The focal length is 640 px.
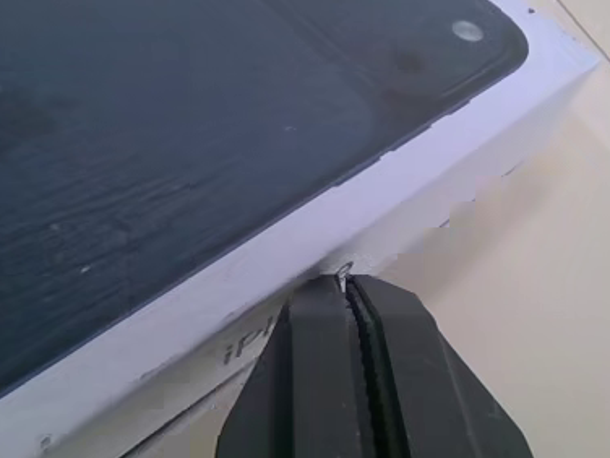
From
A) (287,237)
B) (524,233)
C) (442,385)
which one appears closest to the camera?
(442,385)

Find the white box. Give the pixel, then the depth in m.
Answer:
(85, 457), 0.082 m

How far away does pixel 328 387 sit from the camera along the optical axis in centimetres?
6.8

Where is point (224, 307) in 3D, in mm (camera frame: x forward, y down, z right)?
(86, 11, -11)

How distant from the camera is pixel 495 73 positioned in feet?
0.398

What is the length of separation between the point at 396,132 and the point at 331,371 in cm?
5.1

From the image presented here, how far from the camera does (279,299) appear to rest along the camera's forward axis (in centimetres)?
9.4

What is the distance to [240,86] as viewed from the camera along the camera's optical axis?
0.349 feet

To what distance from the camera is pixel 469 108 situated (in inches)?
4.53

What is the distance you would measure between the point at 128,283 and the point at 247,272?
0.016 meters

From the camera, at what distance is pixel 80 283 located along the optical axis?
0.083 metres

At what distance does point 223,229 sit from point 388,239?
33 mm

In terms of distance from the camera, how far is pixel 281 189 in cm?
9.7

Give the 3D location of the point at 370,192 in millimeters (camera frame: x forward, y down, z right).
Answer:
(101, -6, 10)

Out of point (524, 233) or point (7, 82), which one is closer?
point (7, 82)

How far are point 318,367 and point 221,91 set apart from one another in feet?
0.175

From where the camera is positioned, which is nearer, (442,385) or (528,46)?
(442,385)

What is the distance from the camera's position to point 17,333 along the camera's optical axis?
0.078 meters
